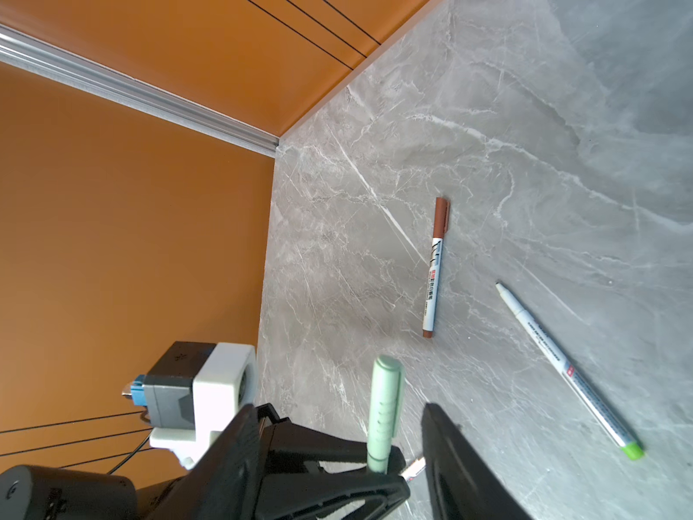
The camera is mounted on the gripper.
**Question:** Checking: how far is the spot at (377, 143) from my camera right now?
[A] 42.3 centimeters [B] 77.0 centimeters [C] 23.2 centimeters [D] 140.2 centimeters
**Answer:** A

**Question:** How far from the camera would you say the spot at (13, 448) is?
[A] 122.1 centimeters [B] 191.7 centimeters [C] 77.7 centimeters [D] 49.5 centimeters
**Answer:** D

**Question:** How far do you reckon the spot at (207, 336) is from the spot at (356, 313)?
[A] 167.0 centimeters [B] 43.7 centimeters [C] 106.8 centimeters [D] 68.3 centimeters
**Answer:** B

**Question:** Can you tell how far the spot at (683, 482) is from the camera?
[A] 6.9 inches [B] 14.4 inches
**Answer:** A

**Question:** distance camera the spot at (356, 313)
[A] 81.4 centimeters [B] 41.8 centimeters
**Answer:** B

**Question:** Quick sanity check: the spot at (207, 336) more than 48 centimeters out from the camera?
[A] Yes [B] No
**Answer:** A

